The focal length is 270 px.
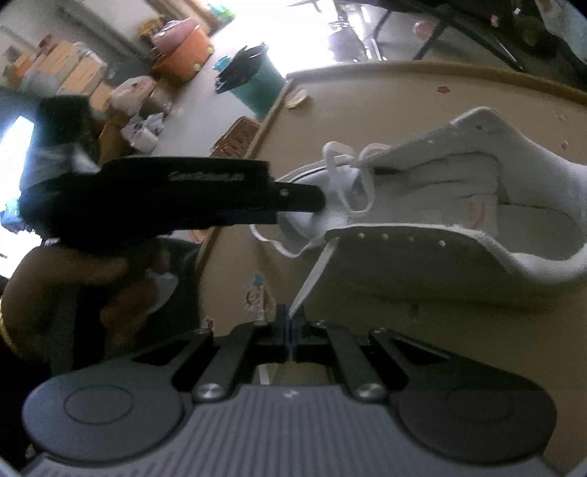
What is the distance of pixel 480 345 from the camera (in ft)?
0.489

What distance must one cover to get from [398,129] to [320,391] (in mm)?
260

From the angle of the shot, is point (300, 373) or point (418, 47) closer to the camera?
point (300, 373)

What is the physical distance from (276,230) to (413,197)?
0.139 metres

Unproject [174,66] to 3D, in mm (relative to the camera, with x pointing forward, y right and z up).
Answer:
(1706, -930, 1447)

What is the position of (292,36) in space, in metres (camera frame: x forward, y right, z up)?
(1.346, 0.013, 1.321)

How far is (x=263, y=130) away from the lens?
326mm

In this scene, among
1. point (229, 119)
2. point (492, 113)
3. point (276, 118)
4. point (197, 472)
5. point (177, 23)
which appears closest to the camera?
point (197, 472)

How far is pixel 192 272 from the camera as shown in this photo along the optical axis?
296mm

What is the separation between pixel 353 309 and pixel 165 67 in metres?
2.357

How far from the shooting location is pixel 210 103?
4.831 ft

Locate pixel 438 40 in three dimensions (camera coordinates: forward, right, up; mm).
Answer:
(783, 628, 878)

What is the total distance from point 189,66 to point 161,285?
91.08 inches

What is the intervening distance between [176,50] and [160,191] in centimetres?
228.9

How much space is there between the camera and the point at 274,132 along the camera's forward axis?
1.071 feet

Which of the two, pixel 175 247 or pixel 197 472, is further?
pixel 175 247

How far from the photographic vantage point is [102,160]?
1598 millimetres

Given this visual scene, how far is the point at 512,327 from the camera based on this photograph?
14.0 cm

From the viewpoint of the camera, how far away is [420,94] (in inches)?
9.49

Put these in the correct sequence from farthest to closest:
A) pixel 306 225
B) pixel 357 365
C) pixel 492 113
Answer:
pixel 306 225, pixel 492 113, pixel 357 365

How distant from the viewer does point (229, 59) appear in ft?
4.622

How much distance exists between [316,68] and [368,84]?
0.091 meters

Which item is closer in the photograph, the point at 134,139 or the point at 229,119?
the point at 229,119
